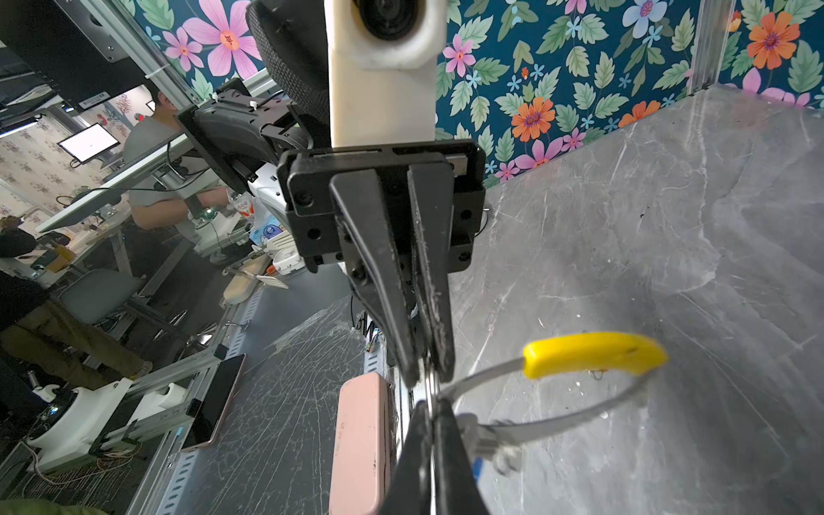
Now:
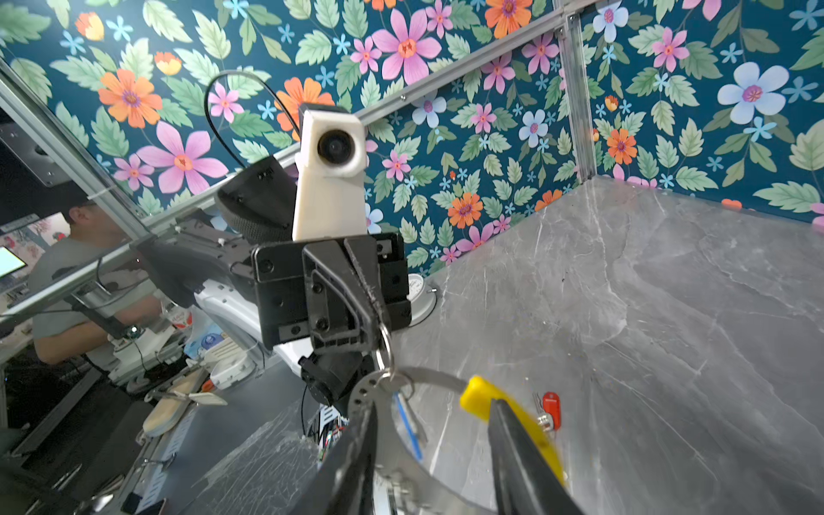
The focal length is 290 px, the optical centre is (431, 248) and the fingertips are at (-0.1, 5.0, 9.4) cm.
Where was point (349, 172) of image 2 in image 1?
[412, 59]
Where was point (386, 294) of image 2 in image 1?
[454, 231]
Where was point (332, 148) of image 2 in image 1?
[381, 5]
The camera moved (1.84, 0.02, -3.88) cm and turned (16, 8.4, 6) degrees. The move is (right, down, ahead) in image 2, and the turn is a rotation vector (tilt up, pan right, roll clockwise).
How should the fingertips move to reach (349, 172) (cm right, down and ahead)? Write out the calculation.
Same point in image 1: (412, 59)
Lens distortion: small, but non-square pixels can throw off triangulation
Depth ≈ 18.3 cm
Right of the camera ≈ -5.2 cm
Down from the camera ≈ -4.5 cm
Offset = (right, down, depth) − fingertips = (-5.2, -4.5, 18.3) − (-0.1, 5.0, 9.4) = (-5.1, -9.5, 8.9) cm
If I closed now, would that point be between the fingertips? no
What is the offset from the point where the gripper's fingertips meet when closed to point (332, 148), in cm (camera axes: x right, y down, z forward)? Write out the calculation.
Same point in image 1: (381, 5)
Lens distortion: small, but non-square pixels can throw off triangulation
Depth ≈ 17.5 cm
Right of the camera ≈ -6.0 cm
Down from the camera ≈ -5.7 cm
Offset = (right, down, depth) − fingertips = (-6.0, -5.7, 17.5) − (-0.1, 5.0, 9.4) = (-5.9, -10.7, 8.1) cm
If I closed now, would that point be between the fingertips? no
